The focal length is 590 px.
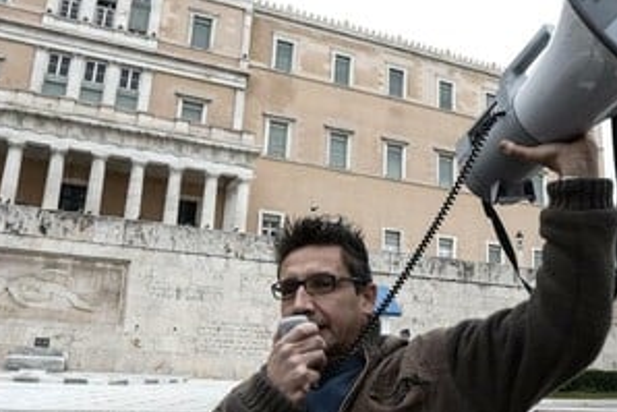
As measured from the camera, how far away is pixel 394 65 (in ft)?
116

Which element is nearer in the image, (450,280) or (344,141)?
(450,280)

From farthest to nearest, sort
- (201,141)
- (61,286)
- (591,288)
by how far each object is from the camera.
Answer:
(201,141) > (61,286) > (591,288)

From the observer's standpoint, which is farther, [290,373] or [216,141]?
[216,141]

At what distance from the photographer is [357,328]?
1.62 meters

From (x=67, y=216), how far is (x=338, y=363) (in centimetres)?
1665

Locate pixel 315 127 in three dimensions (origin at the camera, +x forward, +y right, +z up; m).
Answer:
(32.74, 0.50, 4.32)

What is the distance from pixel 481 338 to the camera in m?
1.35

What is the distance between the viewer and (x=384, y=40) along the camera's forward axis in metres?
35.2

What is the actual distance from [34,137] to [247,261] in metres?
12.3

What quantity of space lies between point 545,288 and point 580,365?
195 mm

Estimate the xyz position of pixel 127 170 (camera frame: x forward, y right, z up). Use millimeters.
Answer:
(27949, -8126, 1593)

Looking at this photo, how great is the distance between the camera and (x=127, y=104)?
29.4 m

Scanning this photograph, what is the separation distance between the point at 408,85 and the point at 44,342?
25715 mm

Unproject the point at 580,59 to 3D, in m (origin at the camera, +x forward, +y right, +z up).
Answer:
(1.37, 0.65, 0.35)

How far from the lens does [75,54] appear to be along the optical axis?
95.4ft

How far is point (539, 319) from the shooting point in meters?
1.25

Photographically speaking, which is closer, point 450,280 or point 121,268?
point 121,268

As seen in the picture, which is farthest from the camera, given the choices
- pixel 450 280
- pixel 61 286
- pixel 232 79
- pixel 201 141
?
pixel 232 79

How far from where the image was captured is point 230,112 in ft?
103

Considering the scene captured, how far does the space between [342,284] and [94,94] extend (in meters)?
29.9

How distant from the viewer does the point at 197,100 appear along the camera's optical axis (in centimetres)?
3092

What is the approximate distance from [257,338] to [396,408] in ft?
54.5
